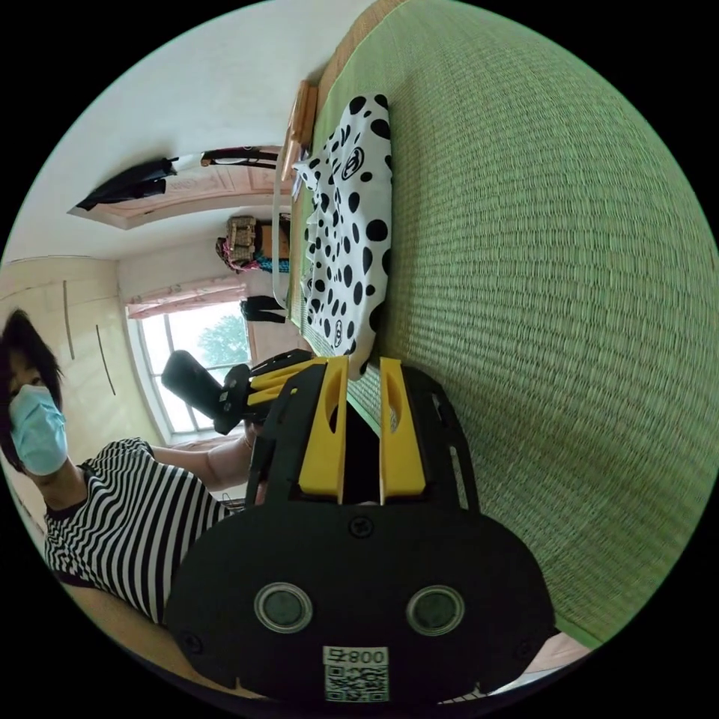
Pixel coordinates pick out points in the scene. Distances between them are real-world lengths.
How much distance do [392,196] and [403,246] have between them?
0.210ft

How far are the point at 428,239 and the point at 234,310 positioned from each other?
11.913 ft

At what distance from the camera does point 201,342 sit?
2.953m

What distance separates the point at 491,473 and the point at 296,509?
0.119m

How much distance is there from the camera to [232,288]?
8.748 feet

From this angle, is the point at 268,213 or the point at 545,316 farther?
the point at 268,213

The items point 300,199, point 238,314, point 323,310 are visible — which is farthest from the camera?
point 238,314

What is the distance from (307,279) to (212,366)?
3736 mm

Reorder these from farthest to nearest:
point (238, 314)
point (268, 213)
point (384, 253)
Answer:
point (238, 314) > point (268, 213) > point (384, 253)

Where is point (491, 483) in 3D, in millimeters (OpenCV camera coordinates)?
(83, 74, 105)

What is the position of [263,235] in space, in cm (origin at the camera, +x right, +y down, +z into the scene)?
(-115.9, -157.0, 206.4)

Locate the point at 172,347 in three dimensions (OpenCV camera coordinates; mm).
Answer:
(-3214, -342, 2725)

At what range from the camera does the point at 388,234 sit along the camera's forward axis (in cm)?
17.8

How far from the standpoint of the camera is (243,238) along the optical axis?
6.236 ft

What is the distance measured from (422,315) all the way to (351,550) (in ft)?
0.516

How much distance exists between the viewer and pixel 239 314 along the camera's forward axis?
3051 mm

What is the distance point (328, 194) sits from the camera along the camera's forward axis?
0.274 meters

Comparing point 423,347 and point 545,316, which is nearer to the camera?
point 545,316

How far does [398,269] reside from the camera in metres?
0.182

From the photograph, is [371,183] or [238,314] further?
[238,314]

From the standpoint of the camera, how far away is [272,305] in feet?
9.930

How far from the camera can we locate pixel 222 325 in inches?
118.01

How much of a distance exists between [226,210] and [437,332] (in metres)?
2.607
